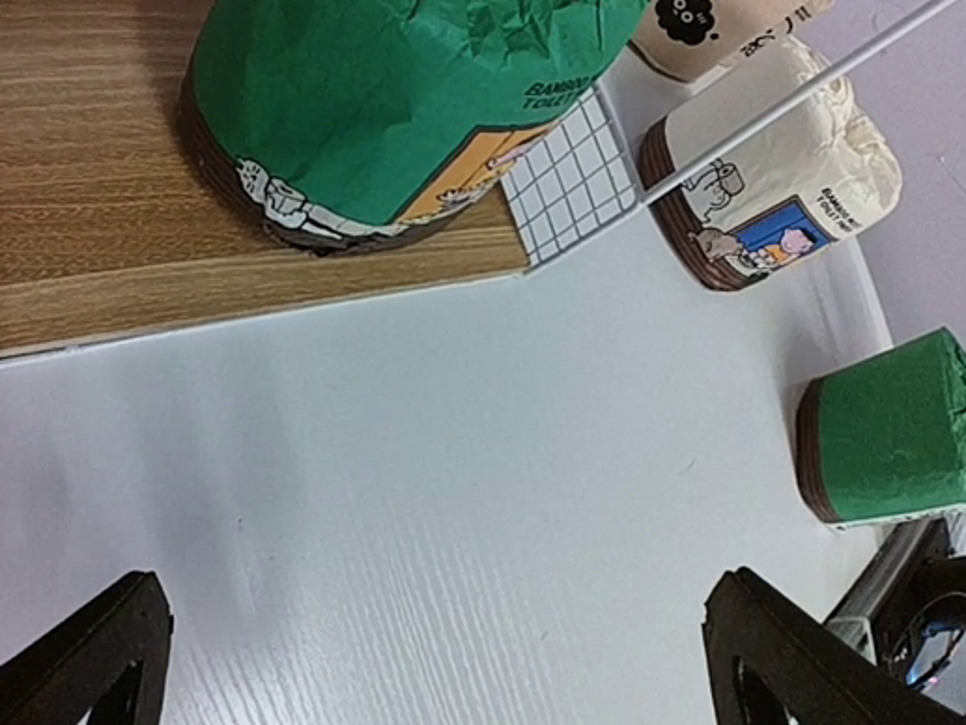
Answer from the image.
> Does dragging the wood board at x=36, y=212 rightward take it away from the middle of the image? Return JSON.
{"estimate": "no"}
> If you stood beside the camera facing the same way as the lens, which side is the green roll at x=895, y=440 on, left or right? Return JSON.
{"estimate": "right"}
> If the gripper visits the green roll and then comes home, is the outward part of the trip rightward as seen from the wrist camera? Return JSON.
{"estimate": "yes"}
